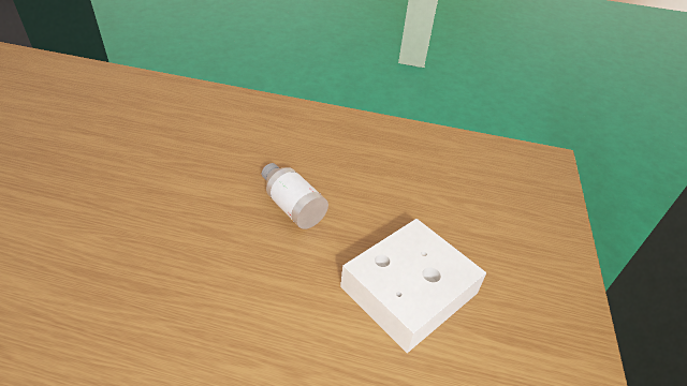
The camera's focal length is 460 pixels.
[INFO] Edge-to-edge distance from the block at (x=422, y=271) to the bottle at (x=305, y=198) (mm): 111
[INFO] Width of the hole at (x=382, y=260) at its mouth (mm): 21
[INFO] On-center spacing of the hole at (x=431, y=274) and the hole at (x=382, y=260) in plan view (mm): 66
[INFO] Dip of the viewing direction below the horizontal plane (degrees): 42
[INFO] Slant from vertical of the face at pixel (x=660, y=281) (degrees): 0
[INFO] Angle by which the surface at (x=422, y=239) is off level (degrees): 0
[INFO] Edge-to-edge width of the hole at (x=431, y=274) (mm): 24
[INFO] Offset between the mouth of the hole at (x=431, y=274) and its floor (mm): 20
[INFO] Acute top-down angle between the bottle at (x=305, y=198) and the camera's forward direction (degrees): 43
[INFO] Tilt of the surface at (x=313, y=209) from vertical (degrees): 0
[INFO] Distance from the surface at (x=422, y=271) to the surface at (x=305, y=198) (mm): 199
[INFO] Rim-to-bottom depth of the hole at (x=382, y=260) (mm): 16
